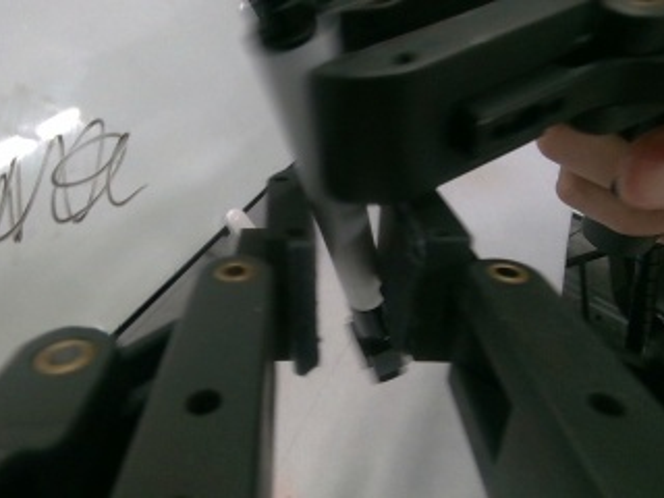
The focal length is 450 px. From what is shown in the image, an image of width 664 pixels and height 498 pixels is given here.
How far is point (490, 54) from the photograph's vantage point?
8.1 centimetres

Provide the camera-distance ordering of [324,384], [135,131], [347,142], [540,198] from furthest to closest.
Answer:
[540,198] > [324,384] > [135,131] > [347,142]

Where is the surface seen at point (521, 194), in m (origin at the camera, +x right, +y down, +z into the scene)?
(0.164, -0.047, 0.395)

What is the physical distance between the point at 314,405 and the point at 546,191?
30.4 centimetres

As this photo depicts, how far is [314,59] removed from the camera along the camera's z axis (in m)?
0.09

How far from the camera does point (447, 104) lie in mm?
83

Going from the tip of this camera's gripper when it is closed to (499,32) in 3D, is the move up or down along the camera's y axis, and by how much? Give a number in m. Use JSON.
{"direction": "up", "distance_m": 0.034}

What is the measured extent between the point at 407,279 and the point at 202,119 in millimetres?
183

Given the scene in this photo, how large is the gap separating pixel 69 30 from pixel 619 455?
23.2 centimetres

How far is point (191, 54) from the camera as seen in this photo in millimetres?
238

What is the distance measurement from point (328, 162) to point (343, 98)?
0.039 ft

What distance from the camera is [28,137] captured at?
169 mm

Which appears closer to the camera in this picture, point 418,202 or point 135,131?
point 418,202

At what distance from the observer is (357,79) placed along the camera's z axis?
0.08 meters

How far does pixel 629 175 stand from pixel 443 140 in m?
0.06

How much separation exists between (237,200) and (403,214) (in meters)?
0.16

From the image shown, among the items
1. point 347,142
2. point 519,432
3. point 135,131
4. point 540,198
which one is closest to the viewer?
point 519,432

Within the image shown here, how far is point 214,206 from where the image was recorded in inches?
9.06

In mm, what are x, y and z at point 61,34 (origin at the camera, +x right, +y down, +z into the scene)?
(-115, -91, 186)

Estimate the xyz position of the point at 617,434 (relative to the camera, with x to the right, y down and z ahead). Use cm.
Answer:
(3.1, 2.0, 5.0)

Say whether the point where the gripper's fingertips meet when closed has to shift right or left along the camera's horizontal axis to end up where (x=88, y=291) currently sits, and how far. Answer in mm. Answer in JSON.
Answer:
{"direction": "left", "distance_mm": 98}

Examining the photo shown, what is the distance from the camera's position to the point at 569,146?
0.14 meters

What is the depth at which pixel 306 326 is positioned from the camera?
0.304 ft

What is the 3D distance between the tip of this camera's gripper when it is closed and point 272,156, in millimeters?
173

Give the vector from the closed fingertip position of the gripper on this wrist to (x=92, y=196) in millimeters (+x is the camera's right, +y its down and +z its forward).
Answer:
(-100, -17, 75)

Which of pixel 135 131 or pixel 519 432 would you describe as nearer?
pixel 519 432
